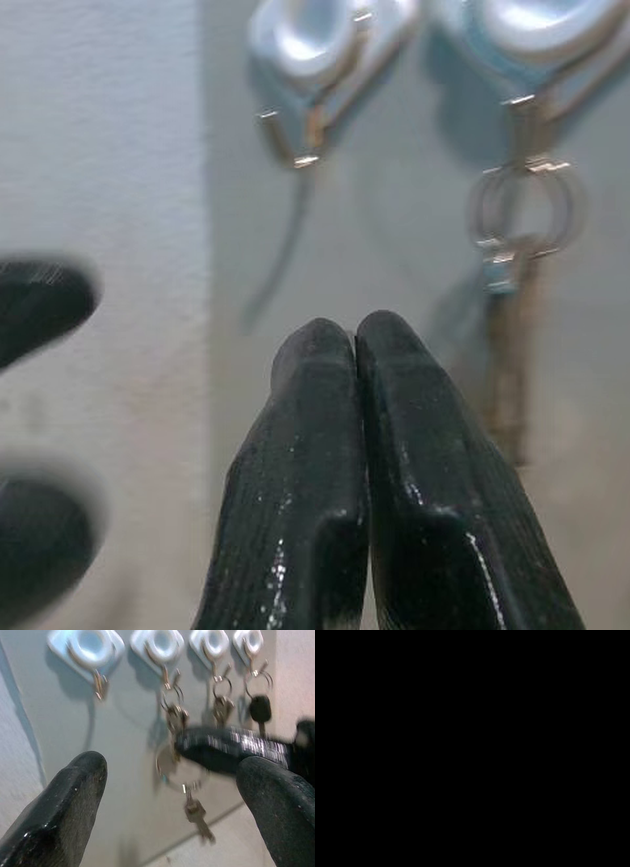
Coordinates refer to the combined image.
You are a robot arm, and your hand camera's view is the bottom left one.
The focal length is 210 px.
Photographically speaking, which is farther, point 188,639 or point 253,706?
point 253,706

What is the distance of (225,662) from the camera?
22.4 centimetres

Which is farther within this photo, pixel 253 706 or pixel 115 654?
pixel 253 706

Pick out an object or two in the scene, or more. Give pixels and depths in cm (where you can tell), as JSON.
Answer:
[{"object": "key ring", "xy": [168, 768]}, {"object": "small key", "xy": [197, 816], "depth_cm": 24.9}]

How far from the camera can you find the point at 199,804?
24.5 centimetres

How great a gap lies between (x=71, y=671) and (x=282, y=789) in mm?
147

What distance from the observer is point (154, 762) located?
0.202m

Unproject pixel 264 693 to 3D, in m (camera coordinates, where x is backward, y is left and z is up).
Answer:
(-0.275, -0.140, 0.071)

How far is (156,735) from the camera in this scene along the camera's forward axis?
198 mm

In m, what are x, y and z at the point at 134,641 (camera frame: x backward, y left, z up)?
(-0.168, 0.018, 0.085)

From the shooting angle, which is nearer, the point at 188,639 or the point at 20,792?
the point at 20,792

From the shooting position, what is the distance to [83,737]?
16.5 cm

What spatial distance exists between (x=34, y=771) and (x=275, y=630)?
0.308 m

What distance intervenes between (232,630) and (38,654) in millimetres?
187

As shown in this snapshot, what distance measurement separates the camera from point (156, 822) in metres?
0.218

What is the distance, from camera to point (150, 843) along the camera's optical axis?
22.0 cm

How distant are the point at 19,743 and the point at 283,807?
0.523 feet

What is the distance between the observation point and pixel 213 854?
28.1cm
